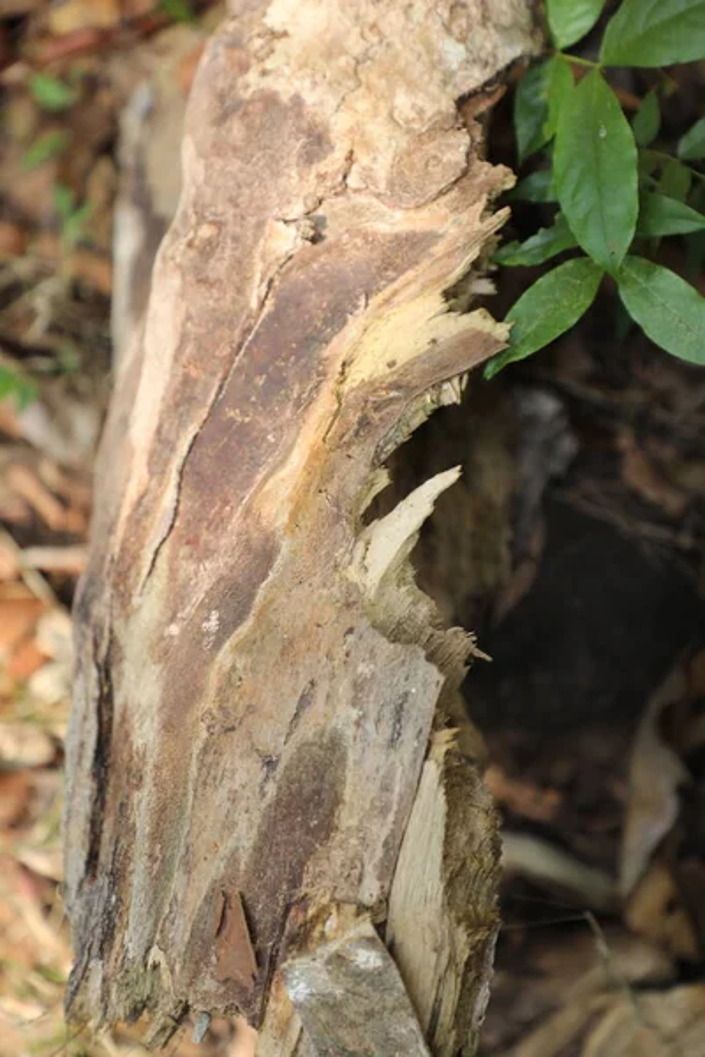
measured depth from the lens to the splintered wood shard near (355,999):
42.3 centimeters
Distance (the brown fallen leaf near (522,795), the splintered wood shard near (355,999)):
27.2 centimeters
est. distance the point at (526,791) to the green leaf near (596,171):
33.2 centimeters
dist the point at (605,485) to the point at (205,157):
29.1 centimeters
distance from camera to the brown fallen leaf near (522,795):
68.3 centimeters
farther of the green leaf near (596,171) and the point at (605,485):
The point at (605,485)
